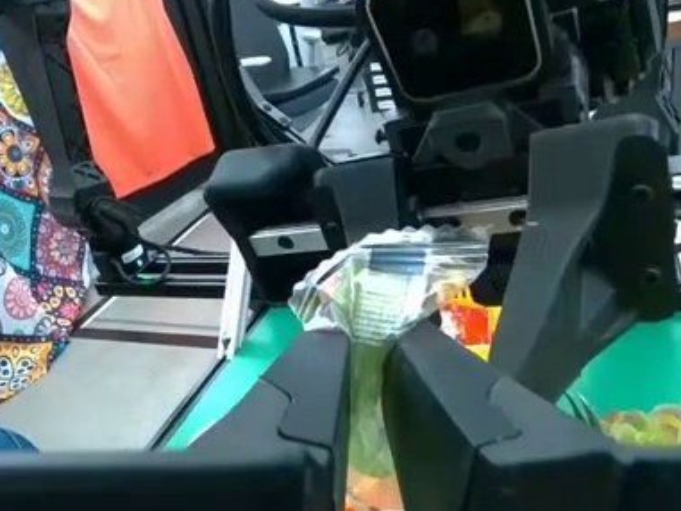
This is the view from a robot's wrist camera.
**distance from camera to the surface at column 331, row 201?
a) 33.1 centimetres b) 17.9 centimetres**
b)

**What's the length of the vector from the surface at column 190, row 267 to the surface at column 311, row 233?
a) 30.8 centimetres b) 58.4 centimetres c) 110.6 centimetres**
b)

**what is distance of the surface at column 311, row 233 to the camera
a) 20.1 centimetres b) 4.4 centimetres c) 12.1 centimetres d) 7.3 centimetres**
a)

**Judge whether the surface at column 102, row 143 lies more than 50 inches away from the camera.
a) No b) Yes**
b)

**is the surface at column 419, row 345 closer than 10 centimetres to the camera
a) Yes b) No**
a)

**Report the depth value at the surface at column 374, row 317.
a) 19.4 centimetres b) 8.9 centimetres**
b)

